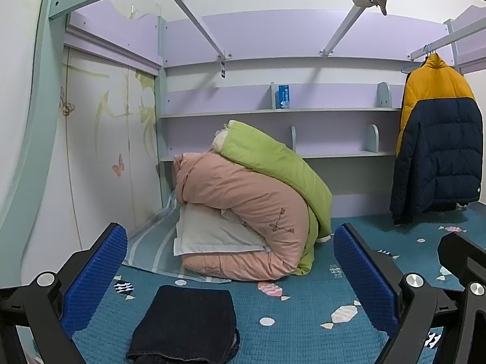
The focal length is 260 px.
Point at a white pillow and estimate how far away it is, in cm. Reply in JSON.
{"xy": [212, 233], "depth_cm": 86.3}
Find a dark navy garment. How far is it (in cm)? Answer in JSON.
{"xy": [184, 330], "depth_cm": 52.3}
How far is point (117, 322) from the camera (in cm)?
56.6
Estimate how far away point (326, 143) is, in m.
1.282
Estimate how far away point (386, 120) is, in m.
1.194
